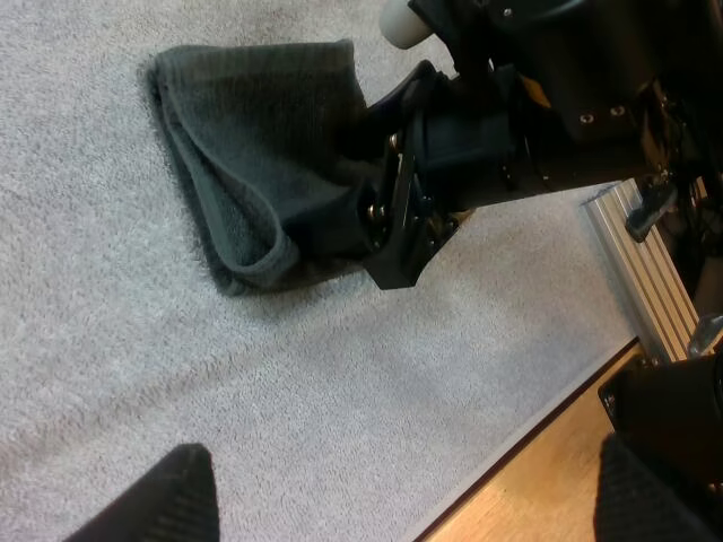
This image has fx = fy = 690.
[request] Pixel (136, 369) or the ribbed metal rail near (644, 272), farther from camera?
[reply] ribbed metal rail near (644, 272)
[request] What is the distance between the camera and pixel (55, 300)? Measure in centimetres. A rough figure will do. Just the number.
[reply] 32
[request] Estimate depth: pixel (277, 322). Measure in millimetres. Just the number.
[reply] 384
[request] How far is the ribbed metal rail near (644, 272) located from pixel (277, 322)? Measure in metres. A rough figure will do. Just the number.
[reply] 0.36
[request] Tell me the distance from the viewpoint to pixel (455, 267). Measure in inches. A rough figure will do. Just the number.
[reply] 19
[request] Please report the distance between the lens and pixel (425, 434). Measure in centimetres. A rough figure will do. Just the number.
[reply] 43
